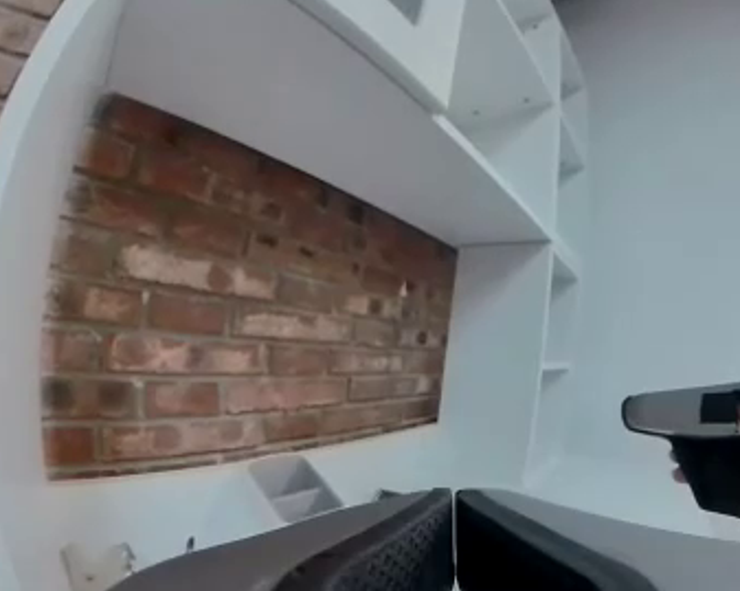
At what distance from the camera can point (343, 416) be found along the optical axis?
25.64 inches

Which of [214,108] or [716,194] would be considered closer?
[214,108]

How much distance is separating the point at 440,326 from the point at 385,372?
0.23 metres

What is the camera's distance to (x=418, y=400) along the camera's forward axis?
0.82 metres

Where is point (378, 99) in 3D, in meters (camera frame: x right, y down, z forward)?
(0.002, -0.196, 0.315)

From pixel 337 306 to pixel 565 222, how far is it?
669mm

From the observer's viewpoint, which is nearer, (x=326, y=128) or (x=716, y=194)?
(x=326, y=128)

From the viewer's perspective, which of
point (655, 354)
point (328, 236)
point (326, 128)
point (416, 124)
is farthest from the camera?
point (655, 354)

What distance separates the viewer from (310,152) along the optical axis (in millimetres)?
449

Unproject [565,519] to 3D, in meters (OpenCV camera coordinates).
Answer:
(0.050, 0.061, 0.067)

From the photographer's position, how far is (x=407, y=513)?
8.4 centimetres

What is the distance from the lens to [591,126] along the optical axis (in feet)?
3.03

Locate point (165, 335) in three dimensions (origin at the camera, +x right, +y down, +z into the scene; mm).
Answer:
(-281, 49, 439)

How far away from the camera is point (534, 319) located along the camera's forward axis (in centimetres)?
59.7

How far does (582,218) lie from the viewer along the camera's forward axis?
796 millimetres

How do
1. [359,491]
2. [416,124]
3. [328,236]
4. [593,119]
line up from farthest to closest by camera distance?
[593,119] > [328,236] > [359,491] > [416,124]

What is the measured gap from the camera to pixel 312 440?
600 millimetres

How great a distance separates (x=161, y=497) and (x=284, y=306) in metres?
0.33

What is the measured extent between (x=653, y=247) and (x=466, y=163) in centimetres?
75.8

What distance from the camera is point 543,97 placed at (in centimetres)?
61.2

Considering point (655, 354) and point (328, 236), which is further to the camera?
point (655, 354)

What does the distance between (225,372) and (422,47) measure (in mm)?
487

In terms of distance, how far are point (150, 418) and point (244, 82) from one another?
42.4cm
